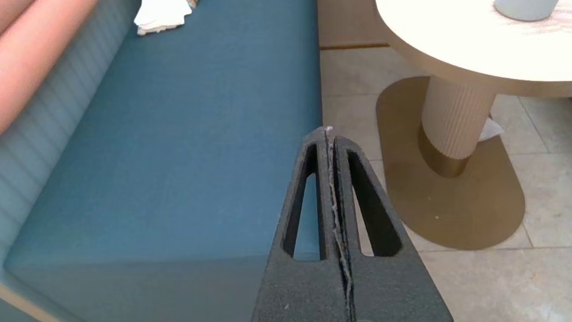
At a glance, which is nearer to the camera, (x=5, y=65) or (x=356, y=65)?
(x=5, y=65)

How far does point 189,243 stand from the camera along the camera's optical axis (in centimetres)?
57.7

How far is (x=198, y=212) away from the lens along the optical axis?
612 millimetres

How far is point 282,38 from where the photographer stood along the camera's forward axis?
0.92m

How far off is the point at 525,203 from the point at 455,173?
20.8 cm

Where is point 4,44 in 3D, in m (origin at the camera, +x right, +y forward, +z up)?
(-0.418, 0.579, 0.173)

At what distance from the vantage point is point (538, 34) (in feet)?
1.30

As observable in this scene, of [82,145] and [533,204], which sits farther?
[533,204]

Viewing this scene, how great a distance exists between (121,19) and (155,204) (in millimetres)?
593

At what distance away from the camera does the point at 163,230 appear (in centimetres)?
59.5

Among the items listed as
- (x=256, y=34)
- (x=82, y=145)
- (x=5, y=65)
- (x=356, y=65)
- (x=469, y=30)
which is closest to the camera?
(x=469, y=30)

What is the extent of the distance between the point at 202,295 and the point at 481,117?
0.83m

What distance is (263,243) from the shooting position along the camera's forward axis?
1.878ft

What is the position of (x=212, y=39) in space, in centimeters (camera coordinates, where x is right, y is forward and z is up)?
(-17.8, 94.5, 29.5)

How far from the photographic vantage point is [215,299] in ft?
2.26

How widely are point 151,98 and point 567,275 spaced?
3.604 feet

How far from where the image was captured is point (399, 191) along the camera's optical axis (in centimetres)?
118.1

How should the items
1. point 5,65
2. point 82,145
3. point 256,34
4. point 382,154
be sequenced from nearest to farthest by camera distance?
1. point 5,65
2. point 82,145
3. point 256,34
4. point 382,154

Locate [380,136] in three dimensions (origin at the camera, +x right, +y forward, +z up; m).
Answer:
(0.324, 1.340, 0.085)

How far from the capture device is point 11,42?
59.0 centimetres

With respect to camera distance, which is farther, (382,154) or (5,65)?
(382,154)

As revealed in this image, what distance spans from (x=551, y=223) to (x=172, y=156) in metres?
1.04

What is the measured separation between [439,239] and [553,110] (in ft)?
2.34
